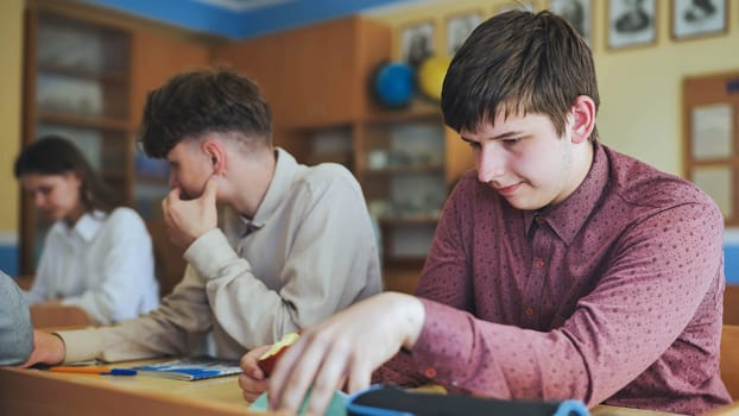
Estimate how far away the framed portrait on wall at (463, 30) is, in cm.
530.9
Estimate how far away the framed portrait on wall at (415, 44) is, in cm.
550.4
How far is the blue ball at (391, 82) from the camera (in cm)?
530.5
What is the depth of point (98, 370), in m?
1.266
